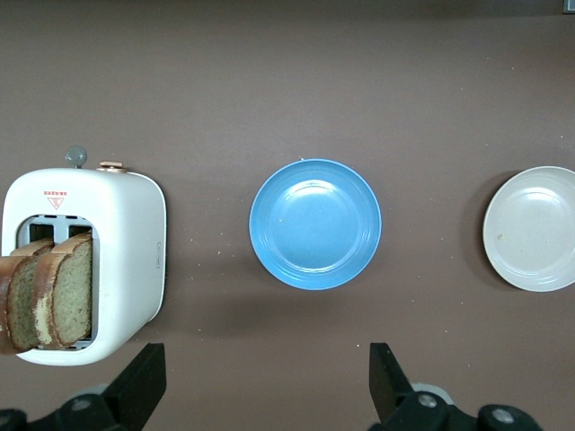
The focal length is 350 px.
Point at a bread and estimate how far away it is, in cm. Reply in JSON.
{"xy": [63, 277], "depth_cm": 33.3}
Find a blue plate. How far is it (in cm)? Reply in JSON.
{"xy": [316, 215], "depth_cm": 54.1}
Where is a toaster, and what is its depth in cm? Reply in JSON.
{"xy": [60, 202], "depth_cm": 37.2}
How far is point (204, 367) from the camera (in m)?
0.560
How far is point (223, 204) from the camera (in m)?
0.541
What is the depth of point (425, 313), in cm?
56.9
